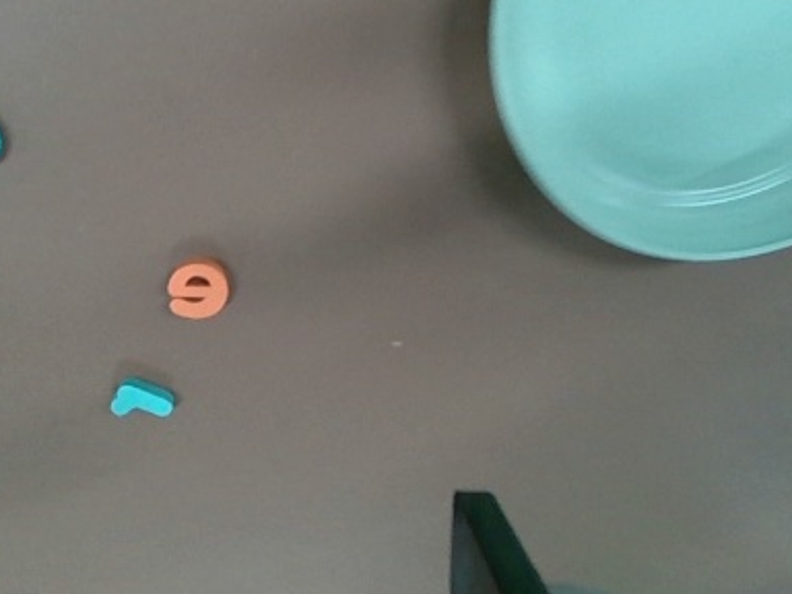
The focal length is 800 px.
find the forward offset of the blue plate at (712,27) from the fingertips along the tool axis
In cm, please.
16.4 centimeters.
Is the blue plate at (712,27) on the left or right of the gripper as seen in the photo?
Right.
